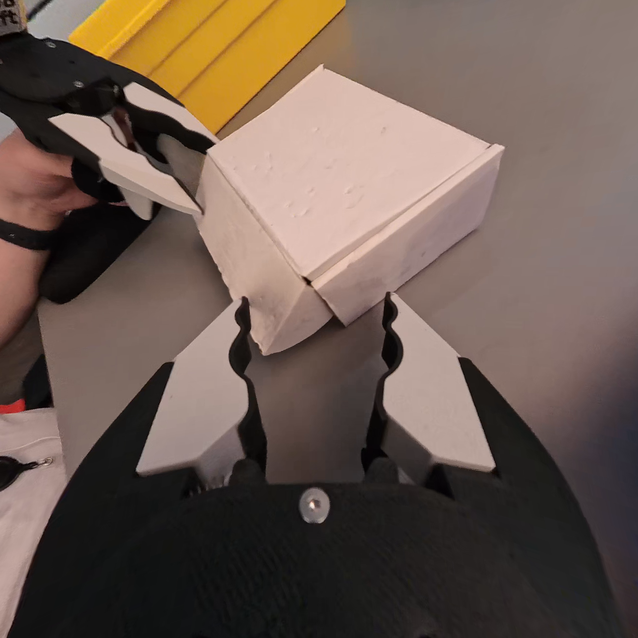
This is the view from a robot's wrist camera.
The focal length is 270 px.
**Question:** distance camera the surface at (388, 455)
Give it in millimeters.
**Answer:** 73 mm

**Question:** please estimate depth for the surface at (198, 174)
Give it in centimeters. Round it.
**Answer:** 25 cm

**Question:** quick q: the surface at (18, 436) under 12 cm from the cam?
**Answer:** No

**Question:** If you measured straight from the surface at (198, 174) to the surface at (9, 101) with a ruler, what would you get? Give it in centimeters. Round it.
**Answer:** 11 cm

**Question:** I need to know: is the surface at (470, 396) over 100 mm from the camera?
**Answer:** No

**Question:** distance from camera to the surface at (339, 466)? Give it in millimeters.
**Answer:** 142 mm

